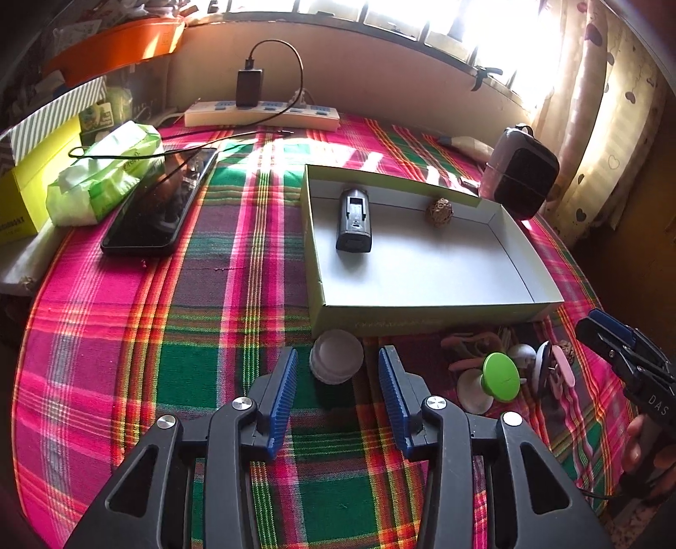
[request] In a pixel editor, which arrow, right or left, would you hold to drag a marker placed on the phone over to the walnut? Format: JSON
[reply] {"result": "right"}
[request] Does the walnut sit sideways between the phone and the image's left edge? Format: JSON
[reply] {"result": "no"}
